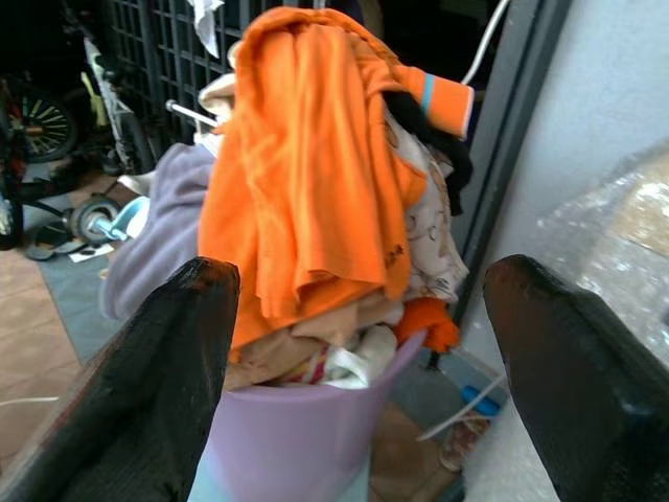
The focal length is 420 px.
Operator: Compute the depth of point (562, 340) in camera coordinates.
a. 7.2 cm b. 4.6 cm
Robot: a. 7.2 cm
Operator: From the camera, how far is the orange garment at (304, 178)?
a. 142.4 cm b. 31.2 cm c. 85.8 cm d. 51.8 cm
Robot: b. 31.2 cm
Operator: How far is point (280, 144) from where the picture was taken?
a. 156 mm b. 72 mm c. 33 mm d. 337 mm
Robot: d. 337 mm
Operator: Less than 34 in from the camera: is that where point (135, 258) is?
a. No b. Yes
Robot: b. Yes
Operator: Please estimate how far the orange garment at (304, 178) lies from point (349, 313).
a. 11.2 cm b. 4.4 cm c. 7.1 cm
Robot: a. 11.2 cm
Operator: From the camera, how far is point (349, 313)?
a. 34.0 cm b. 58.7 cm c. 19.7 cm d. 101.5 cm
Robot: a. 34.0 cm
